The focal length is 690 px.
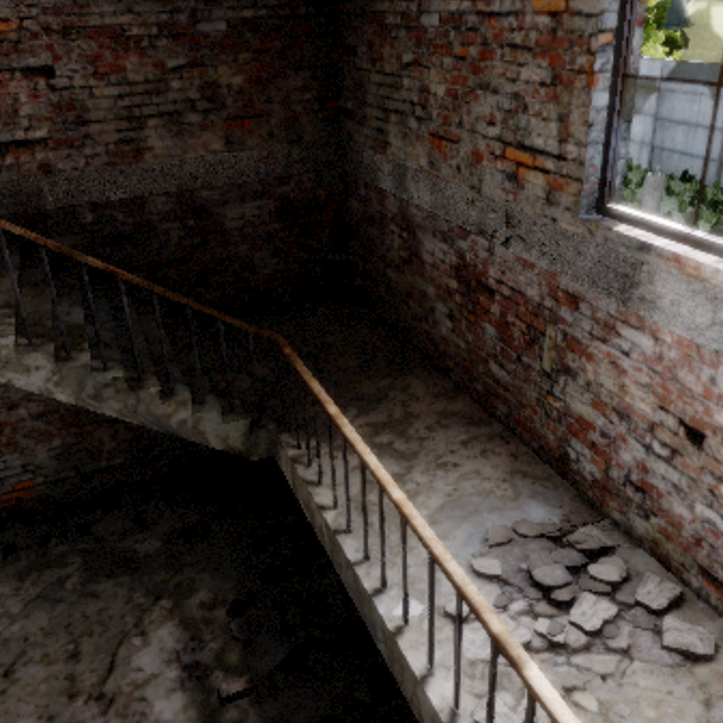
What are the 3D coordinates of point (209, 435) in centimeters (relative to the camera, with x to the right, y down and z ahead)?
(-113, 54, 511)

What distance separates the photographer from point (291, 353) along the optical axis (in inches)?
188

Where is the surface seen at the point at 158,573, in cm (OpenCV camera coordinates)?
(-193, 199, 657)

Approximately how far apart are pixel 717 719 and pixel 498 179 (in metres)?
3.25

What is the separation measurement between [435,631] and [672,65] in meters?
23.7

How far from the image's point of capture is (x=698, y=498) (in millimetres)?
3627

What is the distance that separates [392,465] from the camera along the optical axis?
4929 mm

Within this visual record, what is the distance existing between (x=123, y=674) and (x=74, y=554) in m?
1.66

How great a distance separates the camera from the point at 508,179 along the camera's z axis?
14.8 ft

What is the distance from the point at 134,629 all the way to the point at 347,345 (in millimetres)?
3134

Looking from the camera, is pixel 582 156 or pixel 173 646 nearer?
pixel 582 156

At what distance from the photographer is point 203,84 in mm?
6277

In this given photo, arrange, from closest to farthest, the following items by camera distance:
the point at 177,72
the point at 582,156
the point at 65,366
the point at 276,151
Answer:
the point at 582,156
the point at 65,366
the point at 177,72
the point at 276,151

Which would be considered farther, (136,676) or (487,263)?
(136,676)

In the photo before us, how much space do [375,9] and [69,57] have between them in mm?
2637

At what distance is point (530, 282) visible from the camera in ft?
14.9

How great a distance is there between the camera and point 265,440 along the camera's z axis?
532 centimetres

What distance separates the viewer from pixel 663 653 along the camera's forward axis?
3492mm

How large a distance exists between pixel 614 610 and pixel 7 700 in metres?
4.65

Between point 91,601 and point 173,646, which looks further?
point 91,601

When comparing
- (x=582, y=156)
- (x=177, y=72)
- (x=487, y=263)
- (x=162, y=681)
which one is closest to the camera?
(x=582, y=156)

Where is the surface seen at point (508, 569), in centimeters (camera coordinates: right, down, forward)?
(84, 118, 402)

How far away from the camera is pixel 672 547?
3895 mm
